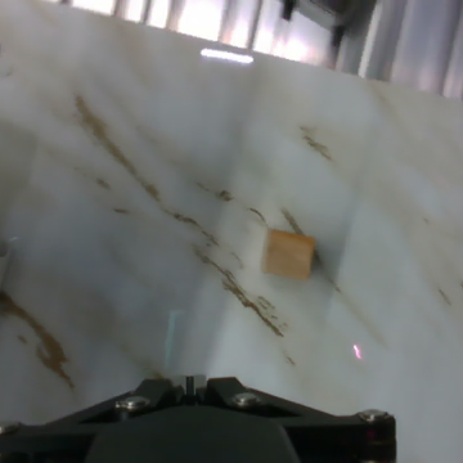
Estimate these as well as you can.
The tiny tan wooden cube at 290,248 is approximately 0.035 m in width.
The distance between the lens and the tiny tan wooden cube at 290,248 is 0.405 m.
